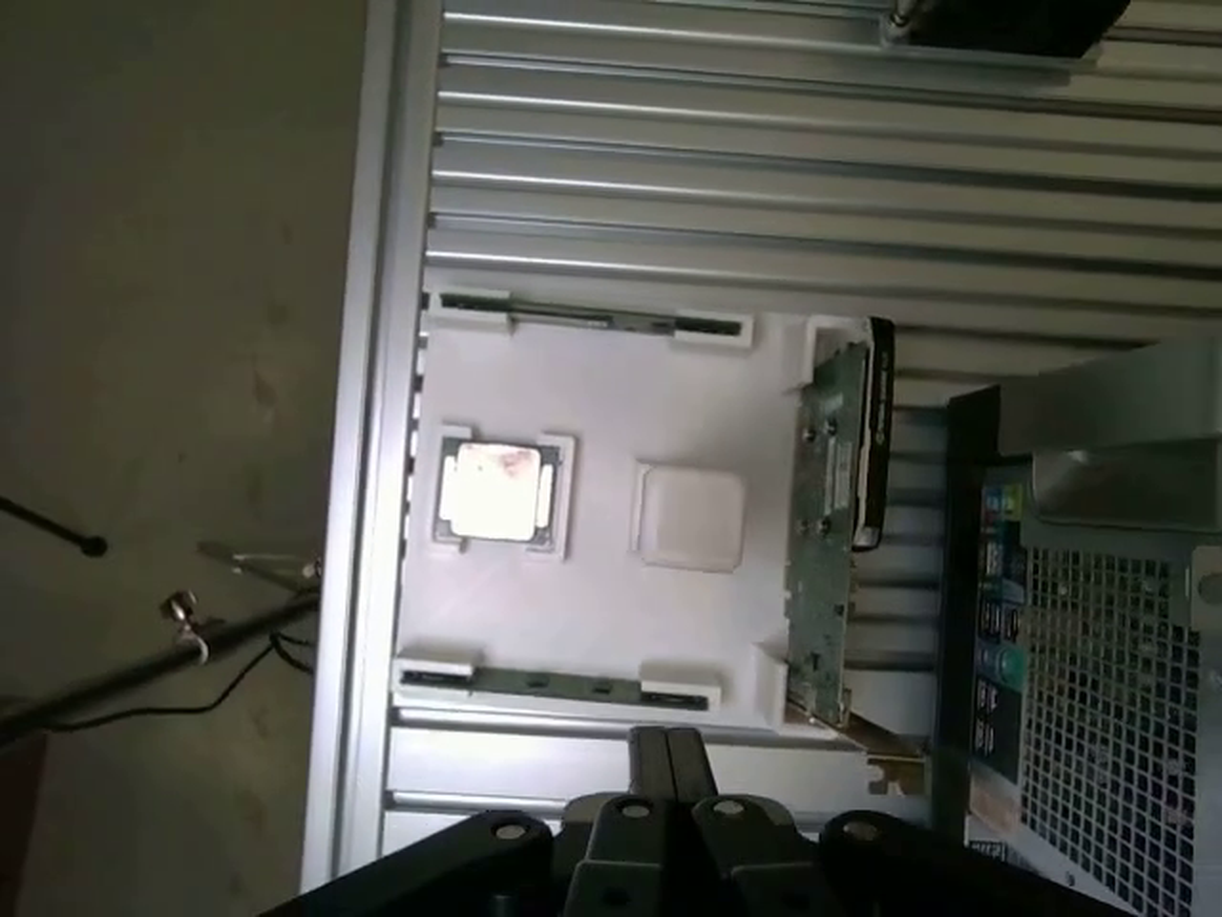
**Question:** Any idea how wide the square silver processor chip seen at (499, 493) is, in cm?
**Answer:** Approximately 5.4 cm

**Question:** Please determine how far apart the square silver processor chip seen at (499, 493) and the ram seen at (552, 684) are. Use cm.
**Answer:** Approximately 8.9 cm

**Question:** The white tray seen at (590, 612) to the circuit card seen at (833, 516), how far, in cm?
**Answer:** Approximately 12.1 cm

